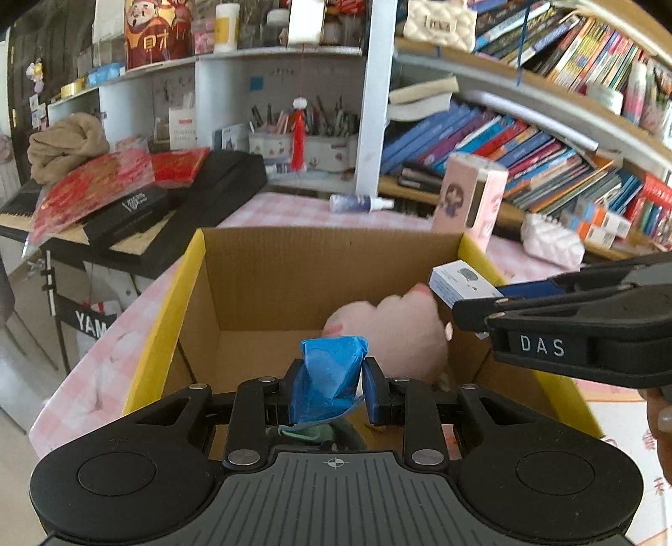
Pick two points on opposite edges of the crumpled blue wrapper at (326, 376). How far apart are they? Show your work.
Actual size ≈ 4.0 cm
Edges: (317, 424), (334, 337)
Apparent size = sqrt((334 - 317)^2 + (424 - 337)^2) = 89 px
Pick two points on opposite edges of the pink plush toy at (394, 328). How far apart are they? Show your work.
Actual size ≈ 10.6 cm
Edges: (328, 318), (450, 337)
Apparent size = sqrt((450 - 328)^2 + (337 - 318)^2) = 123 px
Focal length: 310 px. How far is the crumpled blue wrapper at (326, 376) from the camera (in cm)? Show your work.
Depth = focal length * actual size / apparent size = 310 * 4.0 / 89 = 13.9 cm
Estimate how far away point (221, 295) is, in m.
0.277
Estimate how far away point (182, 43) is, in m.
0.519
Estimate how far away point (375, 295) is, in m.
0.296
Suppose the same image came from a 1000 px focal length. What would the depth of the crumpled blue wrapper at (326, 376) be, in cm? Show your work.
Depth = focal length * actual size / apparent size = 1000 * 4.0 / 89 = 44.9 cm
